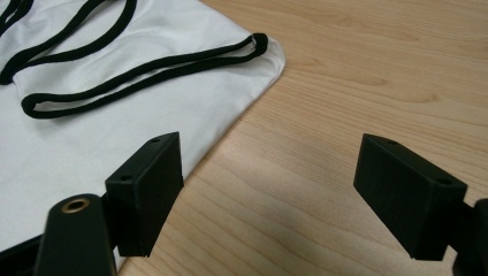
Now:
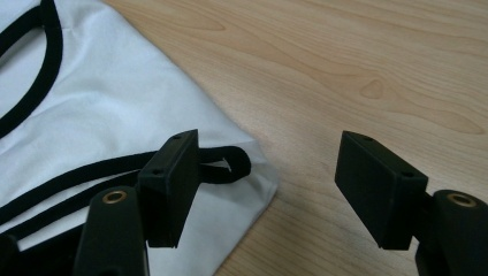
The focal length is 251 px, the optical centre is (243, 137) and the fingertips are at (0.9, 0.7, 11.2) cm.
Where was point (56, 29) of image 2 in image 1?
out of view
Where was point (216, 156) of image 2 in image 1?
[244, 42]
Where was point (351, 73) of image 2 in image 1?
[330, 14]
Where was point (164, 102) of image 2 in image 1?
[206, 28]
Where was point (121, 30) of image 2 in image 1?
out of view
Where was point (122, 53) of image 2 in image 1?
[177, 3]
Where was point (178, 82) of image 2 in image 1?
[216, 15]
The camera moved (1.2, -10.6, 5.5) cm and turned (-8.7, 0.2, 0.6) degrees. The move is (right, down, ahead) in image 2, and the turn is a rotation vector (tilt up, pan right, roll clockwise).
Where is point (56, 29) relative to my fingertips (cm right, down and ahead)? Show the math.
Same point in image 1: out of view, so can't triangulate
Depth by eye ~ 17.2 cm
Right of the camera = (x - centre x) * depth / focal length = (56 - 243) * 17.2 / 251 = -12.8 cm
Down from the camera = (y - centre y) * depth / focal length = (29 - 137) * 17.2 / 251 = -7.4 cm
From the fingertips = (right, down, depth) - fingertips = (-12.8, -7.4, 17.2) - (0.9, 0.7, 11.2) = (-13.7, -8.1, 6.0) cm
If I closed now, would that point be between the fingertips? no
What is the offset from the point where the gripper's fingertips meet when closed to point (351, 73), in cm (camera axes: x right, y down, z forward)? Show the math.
Same point in image 1: (330, 14)
Lens distortion: small
Without the rotation = (330, 14) rotated by (8.7, -0.2, -0.6) degrees = (336, -38)
Parallax in y = -38 - 73 = -111 px
Pixels from centre = -38 - 137 = -175 px
Depth = (focal length * move down - pixels from centre * move ahead) / parallax = (251 * (-10.6) - (-175) * 5.5) / (-111) = (-2660.6 - (-962.5)) / (-111) = -1698.1 / (-111) = 15.3 cm
Right of the camera = (x - centre x) * depth / focal length = (351 - 243) * 15.3 / 251 = 6.6 cm
Down from the camera = (y - centre y) * depth / focal length = (73 - 137) * 15.3 / 251 = -3.9 cm
From the fingertips = (right, down, depth) - fingertips = (6.6, -3.9, 15.3) - (0.9, 0.7, 11.2) = (5.7, -4.6, 4.1) cm
If I closed now, would that point be between the fingertips? no
